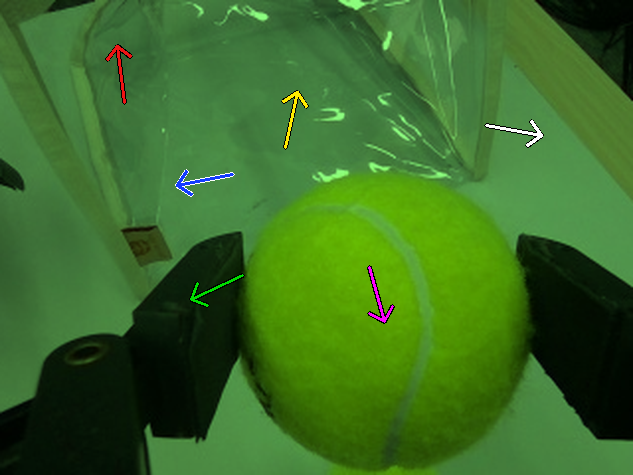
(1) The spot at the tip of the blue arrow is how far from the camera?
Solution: 303 millimetres
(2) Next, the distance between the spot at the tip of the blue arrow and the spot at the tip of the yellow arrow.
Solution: 119 millimetres
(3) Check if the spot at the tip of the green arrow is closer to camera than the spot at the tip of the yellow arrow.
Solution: yes
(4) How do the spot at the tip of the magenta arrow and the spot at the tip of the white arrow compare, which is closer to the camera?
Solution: the spot at the tip of the magenta arrow
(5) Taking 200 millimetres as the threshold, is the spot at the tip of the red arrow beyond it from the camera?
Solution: yes
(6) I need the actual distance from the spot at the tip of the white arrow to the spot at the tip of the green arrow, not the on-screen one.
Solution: 333 millimetres
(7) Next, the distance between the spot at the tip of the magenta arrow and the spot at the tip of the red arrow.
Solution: 357 millimetres
